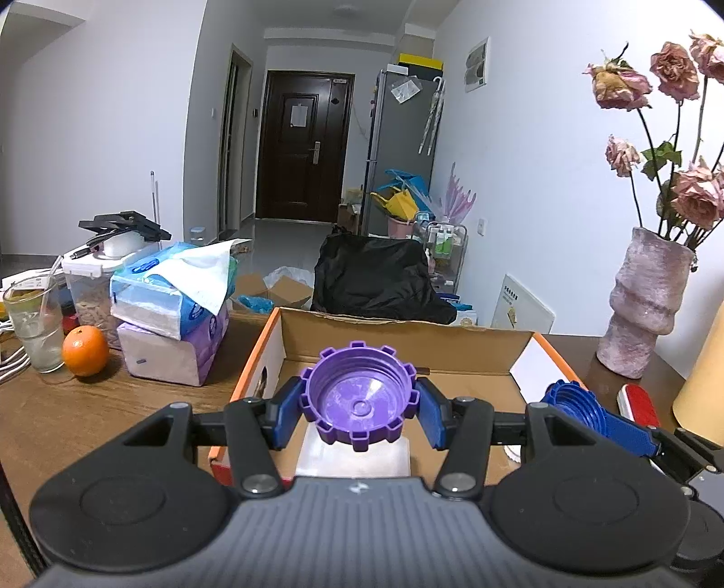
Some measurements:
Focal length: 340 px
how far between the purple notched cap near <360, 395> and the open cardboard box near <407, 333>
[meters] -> around 0.257 meters
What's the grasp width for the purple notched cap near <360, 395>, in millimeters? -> around 49 millimeters
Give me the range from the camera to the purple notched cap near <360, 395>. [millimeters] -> around 150 millimeters
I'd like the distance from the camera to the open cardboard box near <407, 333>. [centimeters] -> around 40.0 centimeters
